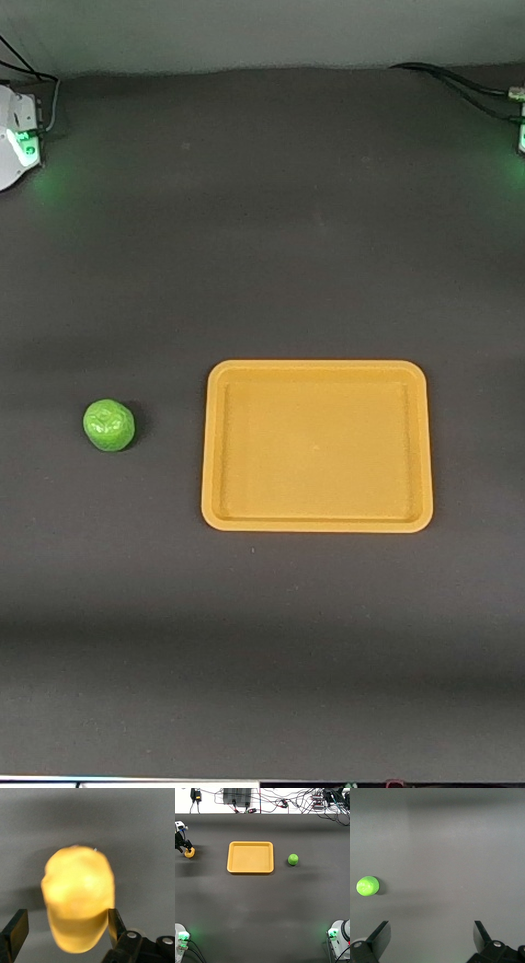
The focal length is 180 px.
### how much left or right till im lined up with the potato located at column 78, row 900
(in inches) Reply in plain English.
0.4 inches to the right to line up with the potato located at column 78, row 900.

